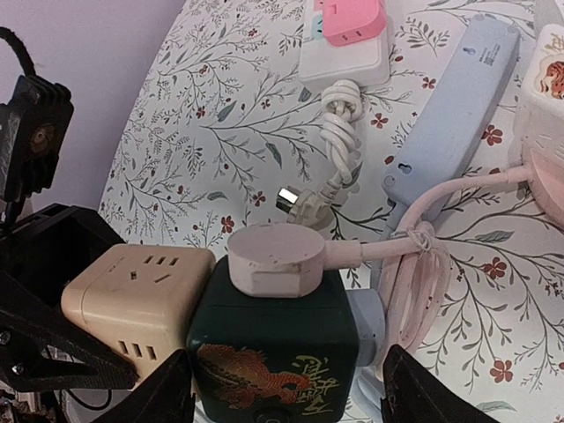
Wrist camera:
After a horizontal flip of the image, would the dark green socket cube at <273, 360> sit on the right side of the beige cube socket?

No.

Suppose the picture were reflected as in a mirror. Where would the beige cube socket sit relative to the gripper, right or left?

Right.

